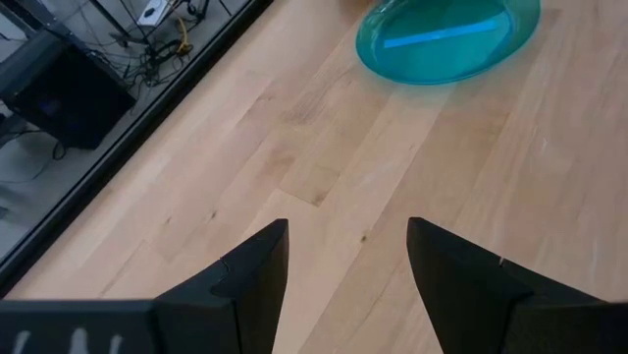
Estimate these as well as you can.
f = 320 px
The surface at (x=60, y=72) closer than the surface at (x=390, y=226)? no
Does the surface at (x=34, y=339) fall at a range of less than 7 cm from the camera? yes
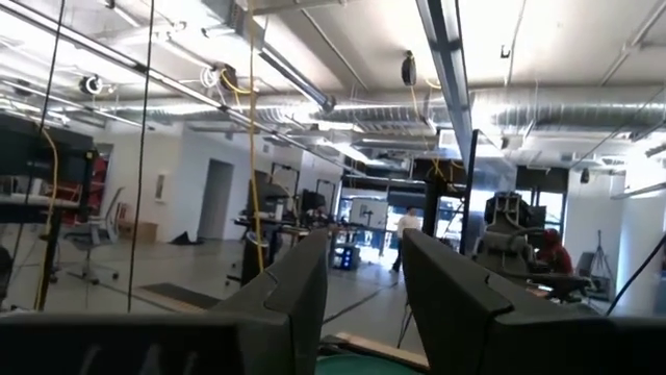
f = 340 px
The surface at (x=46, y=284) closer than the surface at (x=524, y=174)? yes
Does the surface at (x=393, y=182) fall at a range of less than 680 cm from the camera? yes
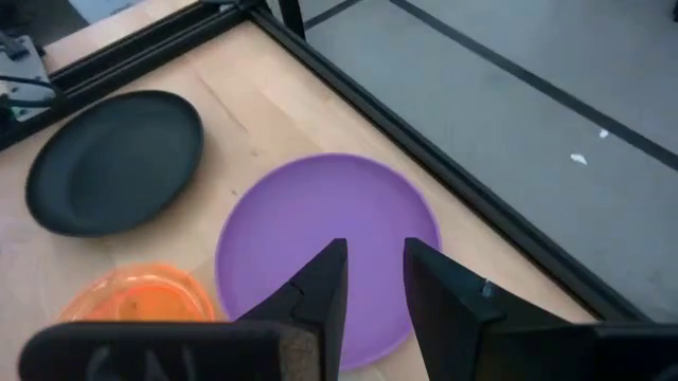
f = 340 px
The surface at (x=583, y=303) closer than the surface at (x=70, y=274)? yes
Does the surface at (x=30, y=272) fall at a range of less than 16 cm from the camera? no
